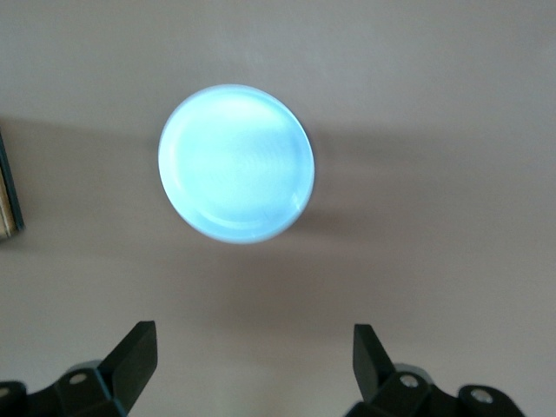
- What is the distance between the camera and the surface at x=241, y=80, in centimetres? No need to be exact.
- about 38 cm
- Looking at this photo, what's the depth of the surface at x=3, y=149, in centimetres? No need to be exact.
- about 43 cm
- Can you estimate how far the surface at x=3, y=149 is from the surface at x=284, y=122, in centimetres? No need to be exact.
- about 37 cm
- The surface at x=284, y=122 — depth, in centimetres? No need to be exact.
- about 39 cm
